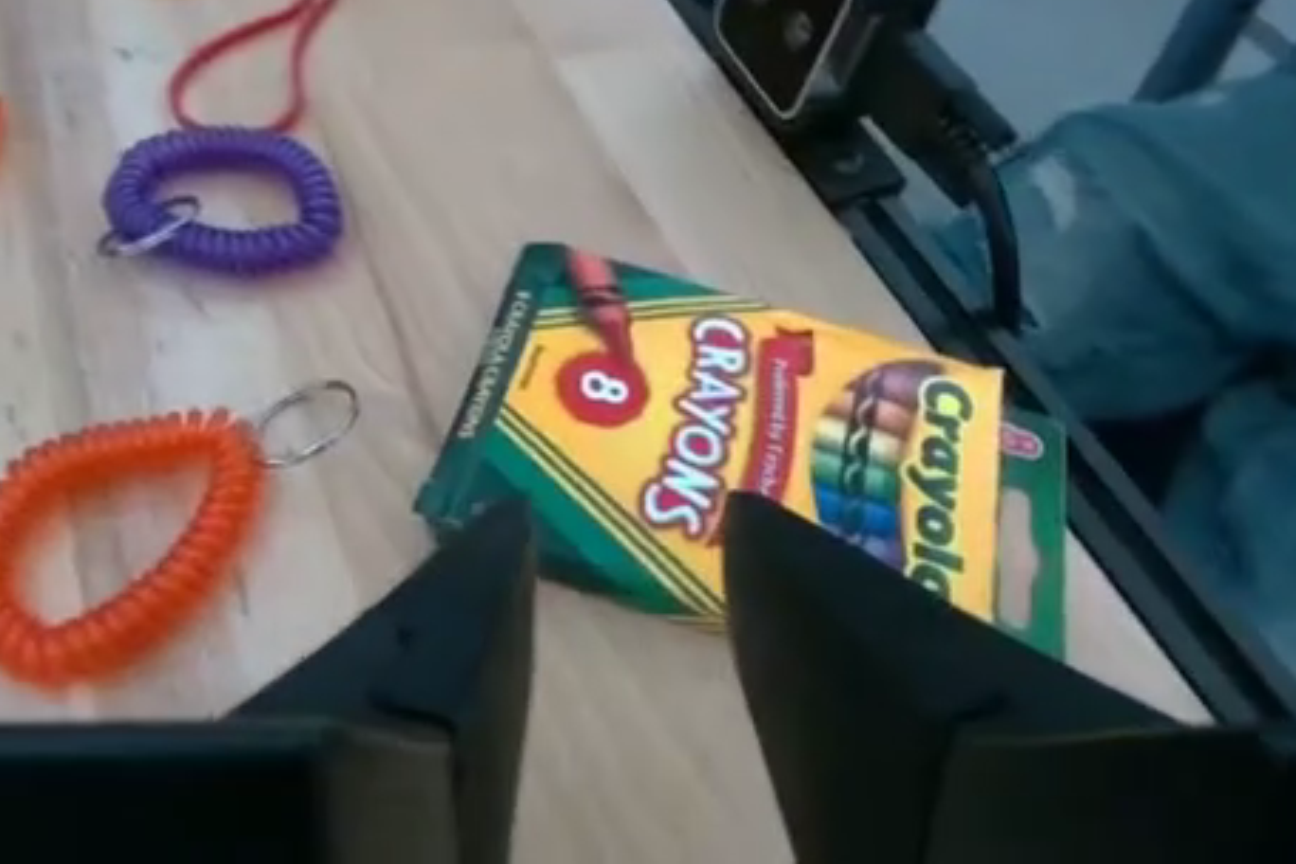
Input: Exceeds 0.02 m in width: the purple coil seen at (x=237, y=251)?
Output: yes
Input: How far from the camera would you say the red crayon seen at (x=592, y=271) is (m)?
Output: The camera is 0.199 m from the red crayon seen at (x=592, y=271).
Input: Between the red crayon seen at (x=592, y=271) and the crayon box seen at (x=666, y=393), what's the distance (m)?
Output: 0.034 m or so.
